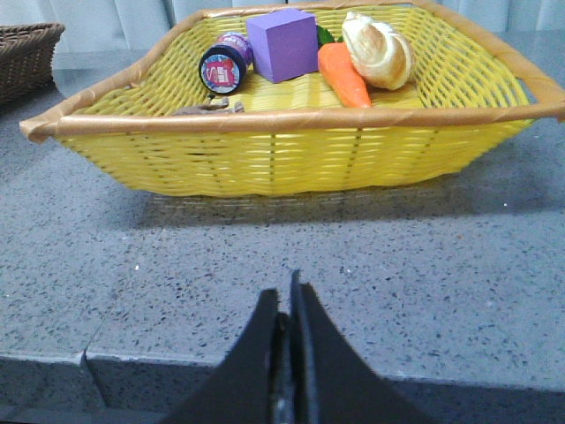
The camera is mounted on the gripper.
Judging by eye, point (x=91, y=383) is 197 millimetres from the camera.
Relative to the camera, point (x=408, y=376) sits at a depth of 173 millimetres.
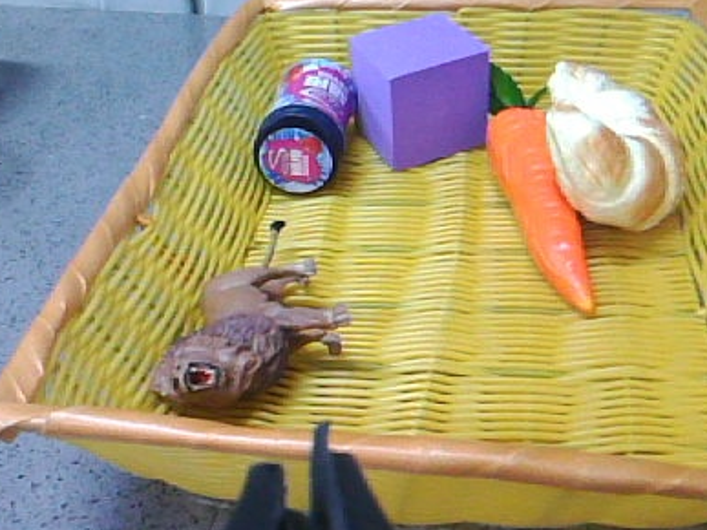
Judging by eye, point (x=375, y=161) is 525 millimetres from the camera.
Relative to the camera, point (x=643, y=298) sits at a depth of 419 millimetres.
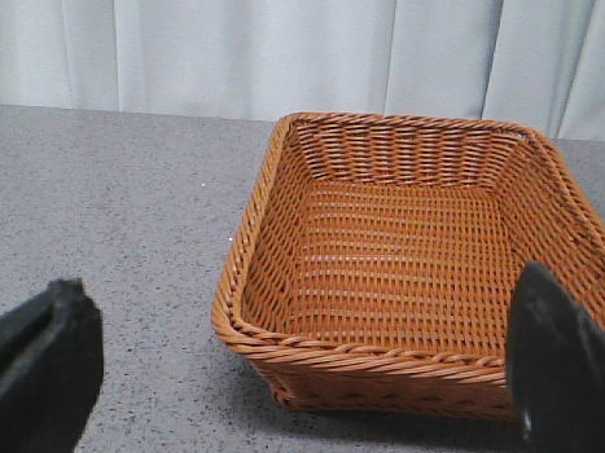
Judging by eye, point (x=150, y=246) is 506 millimetres from the camera.
Relative to the camera, point (x=450, y=278) sits at a depth of 463 millimetres.
